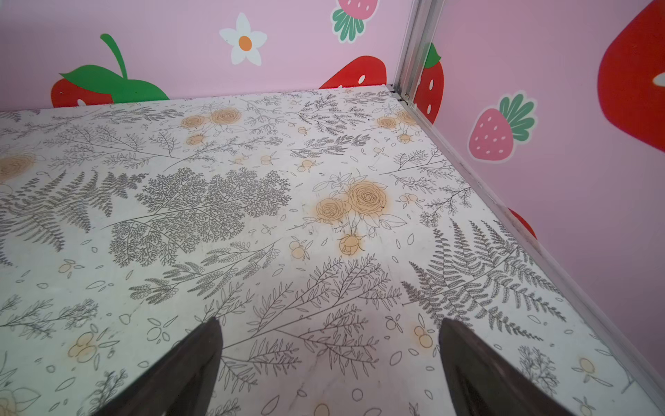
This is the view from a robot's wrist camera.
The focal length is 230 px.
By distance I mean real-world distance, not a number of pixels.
direct distance point 517,136–point 268,220	28.3 centimetres.
point 390,364 depth estimate	15.3 centimetres.
depth reading for point 72,360	14.2 centimetres.
